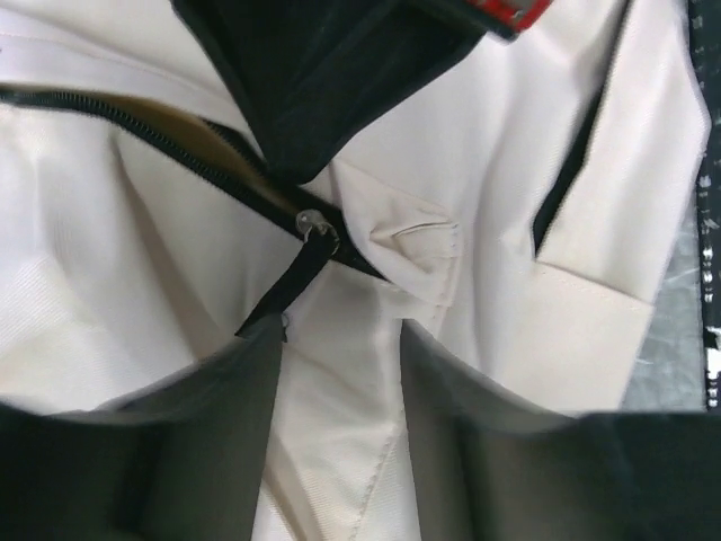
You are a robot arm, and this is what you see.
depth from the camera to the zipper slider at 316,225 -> 6.2 inches
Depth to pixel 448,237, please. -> 6.8 inches
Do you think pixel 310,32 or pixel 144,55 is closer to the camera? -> Pixel 310,32
